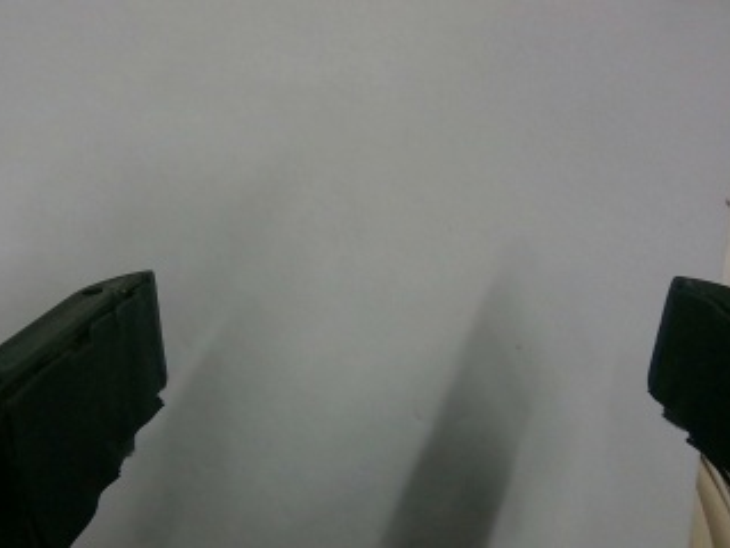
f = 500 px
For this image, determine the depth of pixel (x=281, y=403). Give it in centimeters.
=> 11.4 cm
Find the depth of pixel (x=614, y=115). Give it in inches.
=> 7.3 in
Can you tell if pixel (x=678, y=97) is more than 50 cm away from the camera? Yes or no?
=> No
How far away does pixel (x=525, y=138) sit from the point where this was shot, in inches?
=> 6.6 in
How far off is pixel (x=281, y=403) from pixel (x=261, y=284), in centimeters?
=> 3.0 cm
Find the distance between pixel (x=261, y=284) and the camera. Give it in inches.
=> 4.9 in
